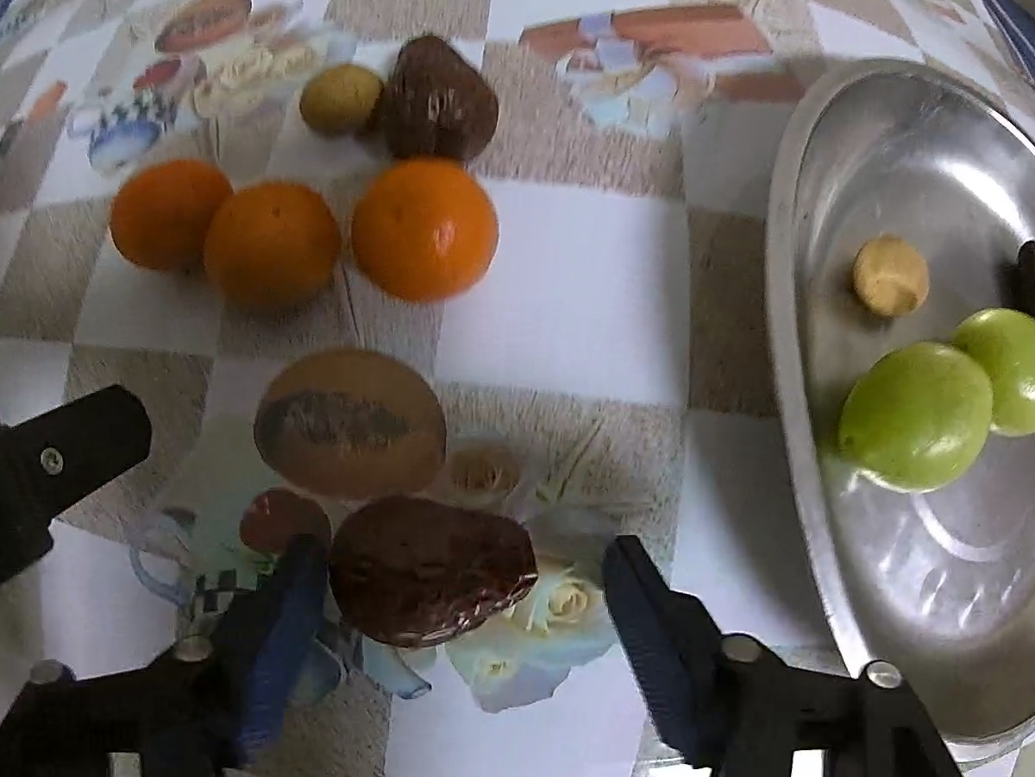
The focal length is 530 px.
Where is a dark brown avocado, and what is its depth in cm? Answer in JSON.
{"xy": [432, 571], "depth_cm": 10.0}
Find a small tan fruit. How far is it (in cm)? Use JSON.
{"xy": [890, 274], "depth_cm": 10.9}
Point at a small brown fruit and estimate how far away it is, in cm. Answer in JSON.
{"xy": [339, 97], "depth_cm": 13.1}
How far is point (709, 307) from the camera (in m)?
0.130
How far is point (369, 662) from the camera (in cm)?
12.3
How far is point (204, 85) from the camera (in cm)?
16.2
